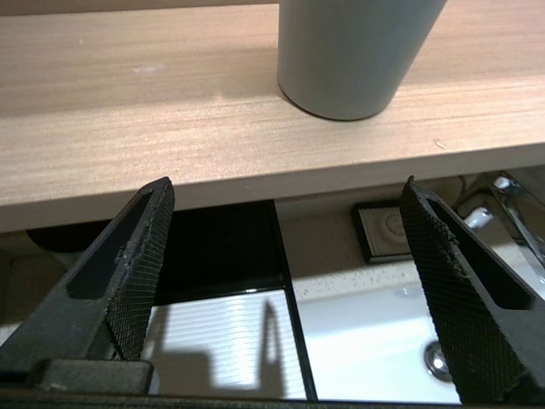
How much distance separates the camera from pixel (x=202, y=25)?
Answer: 8.8 inches
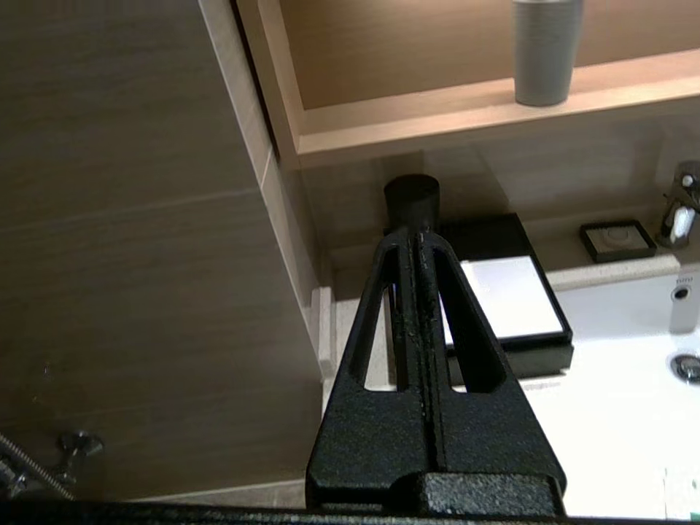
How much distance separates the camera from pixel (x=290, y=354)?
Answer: 24.2 inches
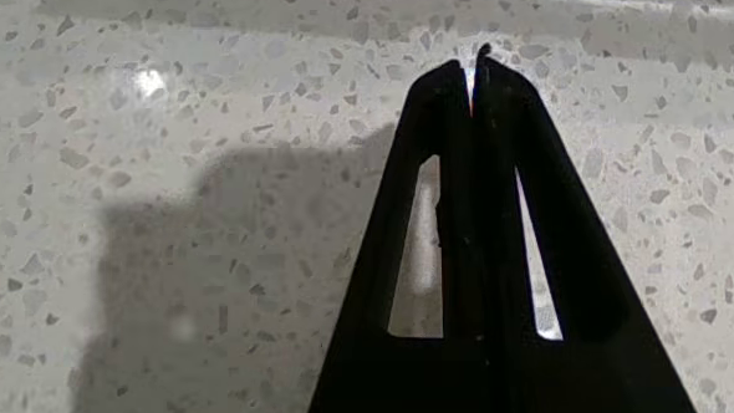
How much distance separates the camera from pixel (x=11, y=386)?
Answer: 7.2 inches
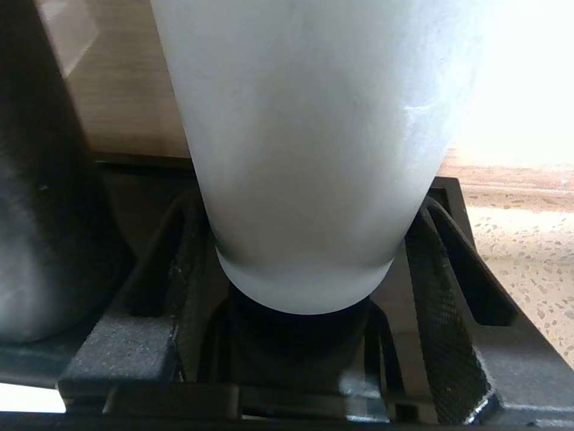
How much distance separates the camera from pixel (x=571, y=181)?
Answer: 7.9 inches
